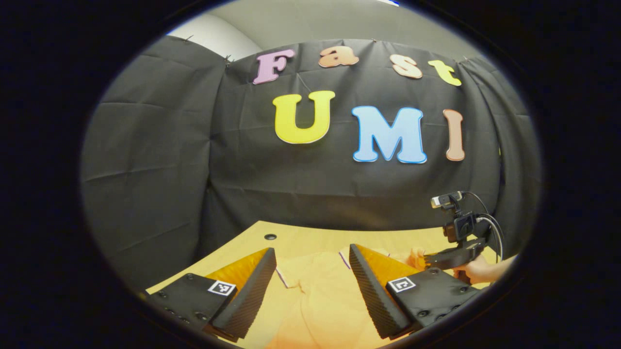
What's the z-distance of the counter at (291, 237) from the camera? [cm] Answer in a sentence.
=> From where the picture was taken, the counter at (291, 237) is about 65.7 cm away.
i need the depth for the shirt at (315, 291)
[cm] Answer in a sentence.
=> The range from the camera to the shirt at (315, 291) is 32.1 cm.
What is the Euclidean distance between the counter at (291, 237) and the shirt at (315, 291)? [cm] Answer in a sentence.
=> The distance of the counter at (291, 237) from the shirt at (315, 291) is about 35.4 cm.
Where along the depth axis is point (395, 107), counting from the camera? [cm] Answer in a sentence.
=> Along the camera's viewing axis, point (395, 107) is 63.9 cm out.
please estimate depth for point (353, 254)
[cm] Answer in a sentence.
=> Looking through the camera, point (353, 254) is about 12.5 cm away.
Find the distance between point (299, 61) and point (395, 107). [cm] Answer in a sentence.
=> Between point (299, 61) and point (395, 107), the distance is 69.7 cm.
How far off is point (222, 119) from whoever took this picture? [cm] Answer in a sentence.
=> Point (222, 119) sits 91.1 cm from the camera.
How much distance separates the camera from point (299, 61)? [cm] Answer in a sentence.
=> The estimated depth of point (299, 61) from the camera is 74.1 cm.
